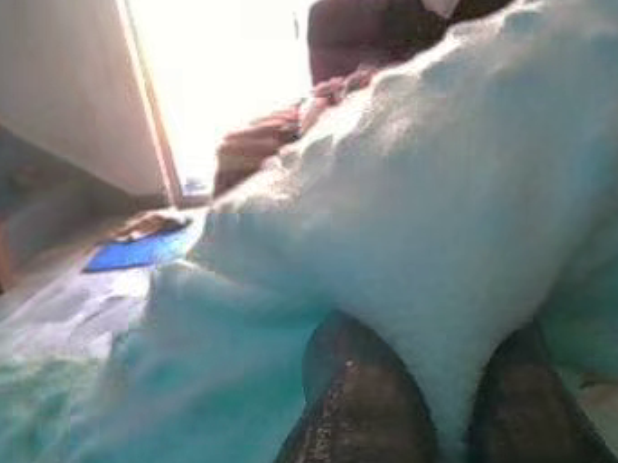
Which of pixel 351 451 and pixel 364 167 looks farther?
pixel 364 167

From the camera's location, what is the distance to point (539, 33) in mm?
122

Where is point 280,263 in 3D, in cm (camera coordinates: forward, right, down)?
(10.6, -0.4, 0.5)

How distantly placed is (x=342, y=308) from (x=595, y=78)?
0.178 ft

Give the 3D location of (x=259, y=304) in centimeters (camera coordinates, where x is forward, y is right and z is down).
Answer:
(10.8, -0.7, 1.1)

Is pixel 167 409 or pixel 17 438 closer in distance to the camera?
pixel 167 409

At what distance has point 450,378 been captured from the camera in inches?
2.88

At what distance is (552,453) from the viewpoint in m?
0.062

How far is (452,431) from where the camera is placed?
70 mm

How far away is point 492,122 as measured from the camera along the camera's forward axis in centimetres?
9.9

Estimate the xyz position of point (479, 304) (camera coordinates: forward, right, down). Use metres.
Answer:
(0.078, 0.018, 0.008)

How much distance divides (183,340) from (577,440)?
0.231ft

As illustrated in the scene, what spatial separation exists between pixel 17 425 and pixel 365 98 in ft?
0.312

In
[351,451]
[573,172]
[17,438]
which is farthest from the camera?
[17,438]

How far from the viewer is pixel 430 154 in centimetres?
9.6

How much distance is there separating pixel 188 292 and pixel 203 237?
1.6cm

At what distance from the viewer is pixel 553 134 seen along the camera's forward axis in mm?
100

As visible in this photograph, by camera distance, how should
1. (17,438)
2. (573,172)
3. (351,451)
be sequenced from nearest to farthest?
(351,451), (573,172), (17,438)

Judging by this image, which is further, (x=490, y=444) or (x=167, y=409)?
(x=167, y=409)

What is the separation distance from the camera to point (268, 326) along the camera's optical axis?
0.107 metres

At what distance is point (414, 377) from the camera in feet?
0.244

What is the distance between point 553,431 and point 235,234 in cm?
7.0

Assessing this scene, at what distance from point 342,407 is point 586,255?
5.0 centimetres
